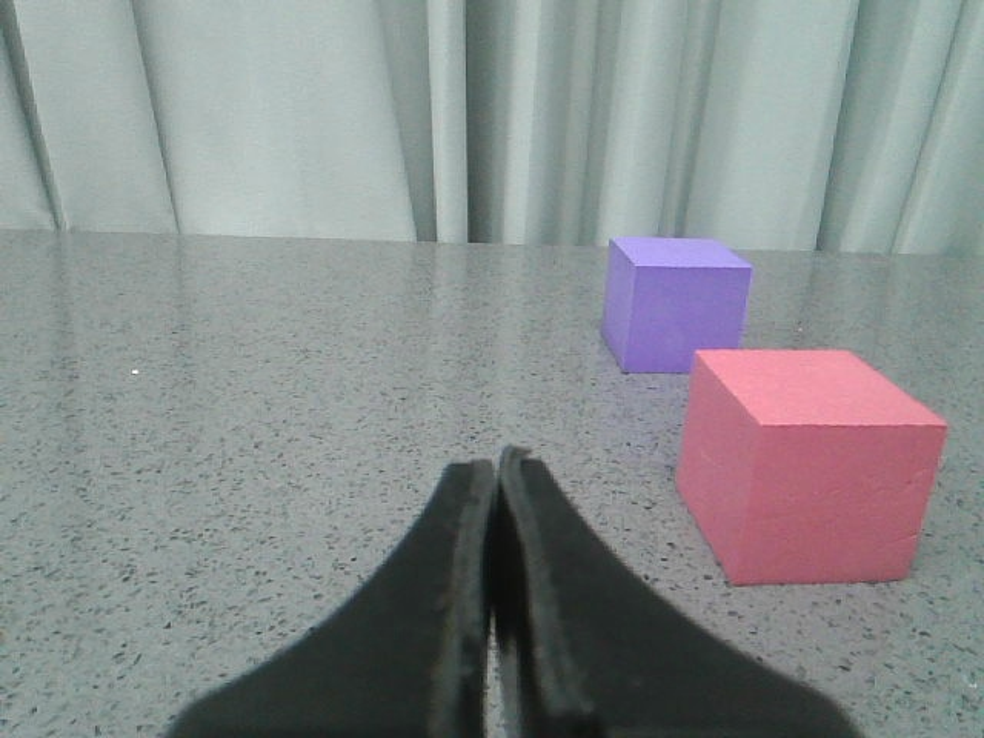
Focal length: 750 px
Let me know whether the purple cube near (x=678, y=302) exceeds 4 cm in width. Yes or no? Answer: yes
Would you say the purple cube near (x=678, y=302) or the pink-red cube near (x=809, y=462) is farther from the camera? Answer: the purple cube
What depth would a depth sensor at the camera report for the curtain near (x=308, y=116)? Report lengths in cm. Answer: 61.0 cm
